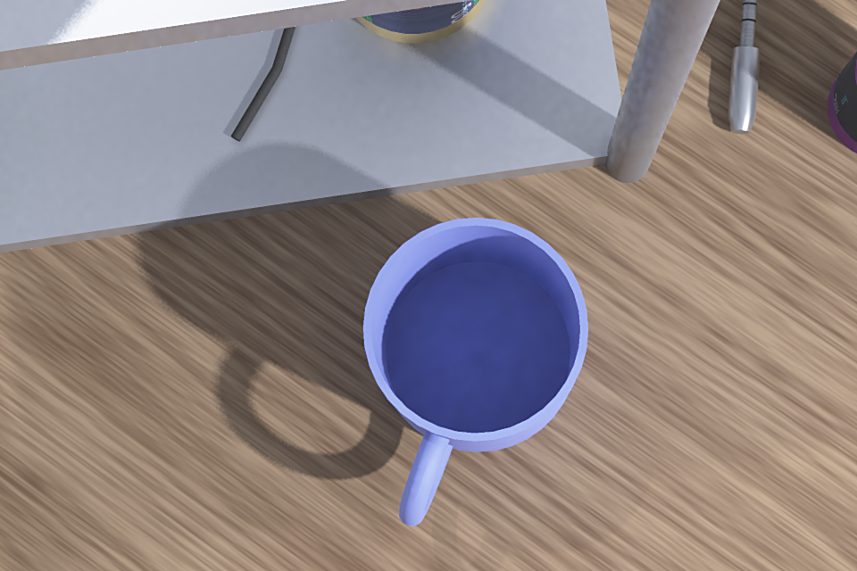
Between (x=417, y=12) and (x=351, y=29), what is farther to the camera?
(x=351, y=29)

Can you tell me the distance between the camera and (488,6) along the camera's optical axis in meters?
0.760

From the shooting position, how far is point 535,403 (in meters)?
0.749

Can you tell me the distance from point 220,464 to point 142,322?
0.235 feet

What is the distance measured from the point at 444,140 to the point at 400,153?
2.0cm

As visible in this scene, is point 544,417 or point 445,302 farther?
point 445,302

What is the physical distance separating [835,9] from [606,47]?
4.18 inches

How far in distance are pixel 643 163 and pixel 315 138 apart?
0.467 ft

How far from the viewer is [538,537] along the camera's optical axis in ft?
2.443

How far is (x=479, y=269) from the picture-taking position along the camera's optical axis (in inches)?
29.83

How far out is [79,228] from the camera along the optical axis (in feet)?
2.472

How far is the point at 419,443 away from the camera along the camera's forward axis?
2.468 ft

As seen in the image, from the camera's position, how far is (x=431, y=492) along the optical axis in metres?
0.718

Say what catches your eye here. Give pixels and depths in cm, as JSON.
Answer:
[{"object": "plug", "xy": [744, 74], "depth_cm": 75.7}]

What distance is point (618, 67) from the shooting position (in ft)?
2.532

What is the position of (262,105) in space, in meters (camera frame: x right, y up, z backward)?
(-0.073, 0.079, -0.758)

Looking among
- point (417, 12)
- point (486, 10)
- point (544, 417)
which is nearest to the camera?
point (544, 417)

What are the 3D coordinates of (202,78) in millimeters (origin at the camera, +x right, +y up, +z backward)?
(-99, 91, -761)
